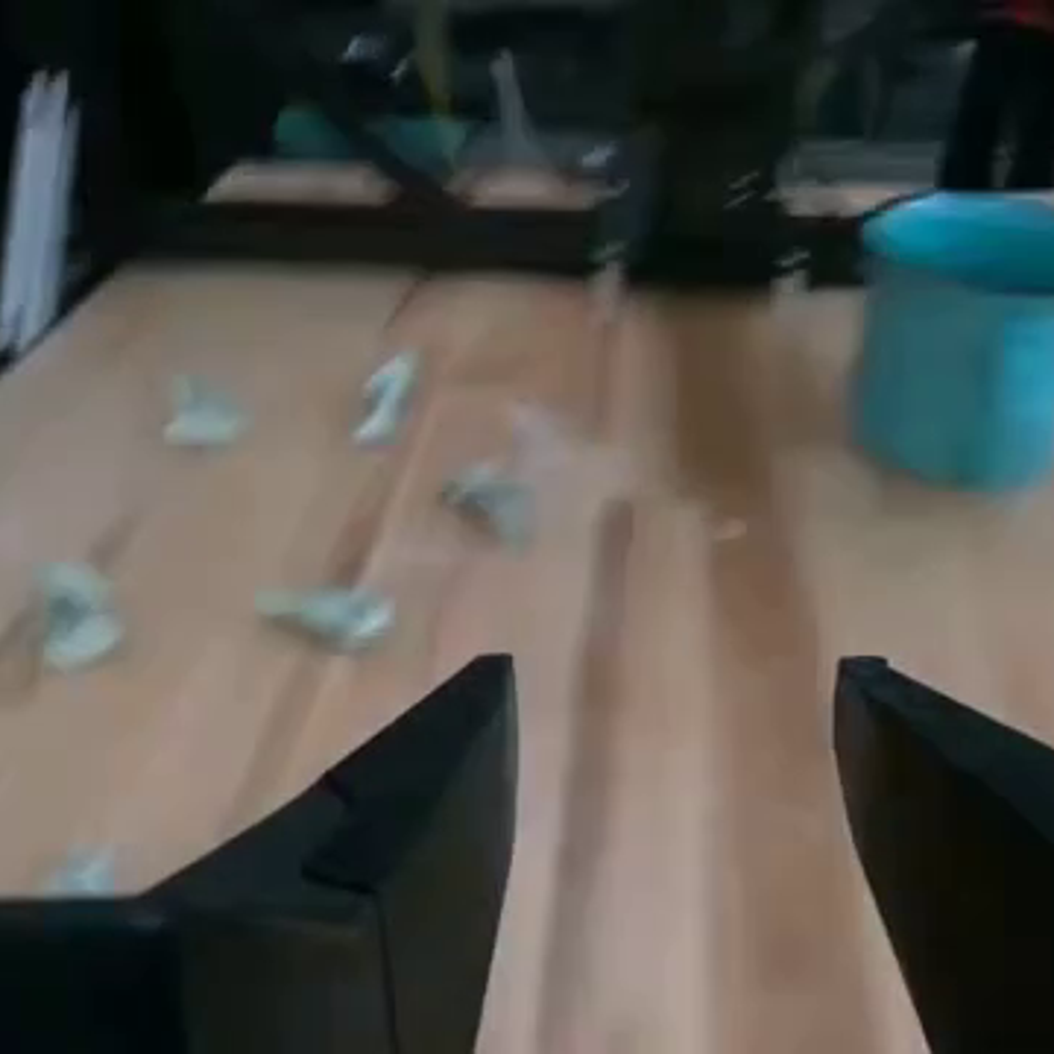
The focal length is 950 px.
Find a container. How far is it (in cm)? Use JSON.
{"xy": [996, 305], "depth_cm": 35.6}
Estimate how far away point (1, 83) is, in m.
0.545
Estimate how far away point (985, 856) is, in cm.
7.3
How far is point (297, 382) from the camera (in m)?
0.486
